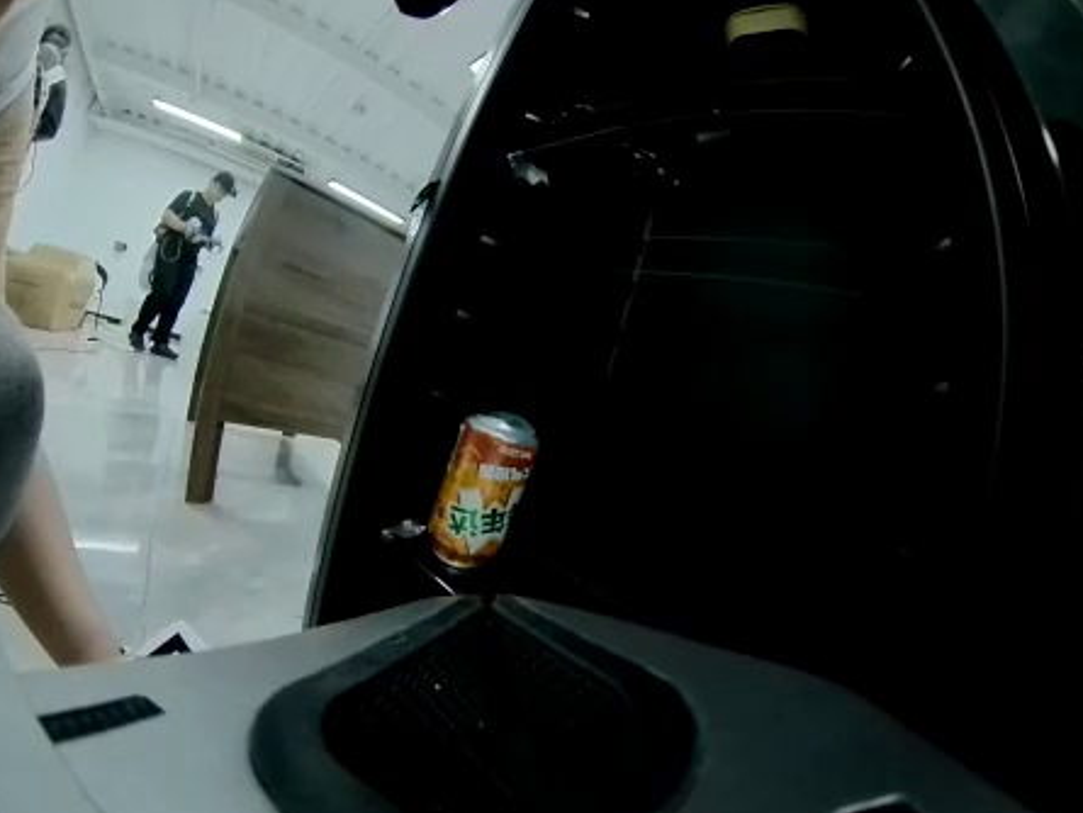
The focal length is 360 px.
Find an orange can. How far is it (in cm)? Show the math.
Pixel: (485, 492)
Endpoints: (453, 571), (508, 415)
Apparent size = sqrt((508 - 453)^2 + (571 - 415)^2) = 165 px
Actual size: about 12.6 cm
Depth = focal length * actual size / apparent size = 360 * 12.6 / 165 = 27.5 cm
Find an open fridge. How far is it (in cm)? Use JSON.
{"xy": [814, 359], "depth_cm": 29.5}
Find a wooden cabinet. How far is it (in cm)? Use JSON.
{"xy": [288, 349], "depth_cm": 77.6}
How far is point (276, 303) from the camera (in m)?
0.733
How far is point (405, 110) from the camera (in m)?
3.259
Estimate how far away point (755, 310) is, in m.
0.340
